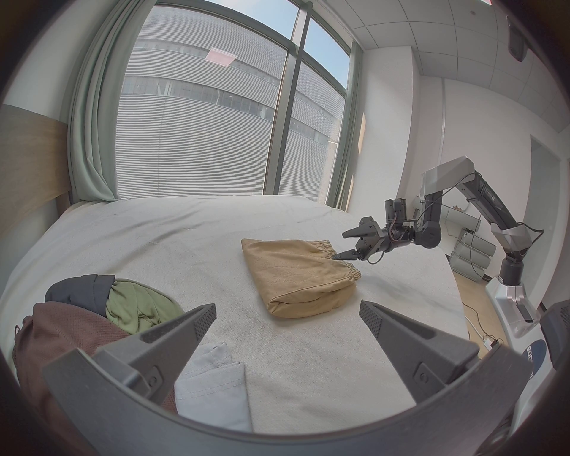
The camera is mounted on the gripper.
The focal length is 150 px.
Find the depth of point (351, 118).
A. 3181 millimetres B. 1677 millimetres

B.

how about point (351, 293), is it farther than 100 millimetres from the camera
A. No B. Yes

B.

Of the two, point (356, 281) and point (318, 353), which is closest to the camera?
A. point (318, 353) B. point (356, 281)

A.

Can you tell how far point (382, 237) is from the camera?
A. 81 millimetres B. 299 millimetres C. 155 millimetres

B.

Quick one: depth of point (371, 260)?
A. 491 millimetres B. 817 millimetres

A.

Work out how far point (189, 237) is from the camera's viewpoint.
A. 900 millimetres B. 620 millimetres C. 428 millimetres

C.

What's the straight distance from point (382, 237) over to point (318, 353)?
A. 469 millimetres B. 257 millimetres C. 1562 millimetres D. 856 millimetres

B.

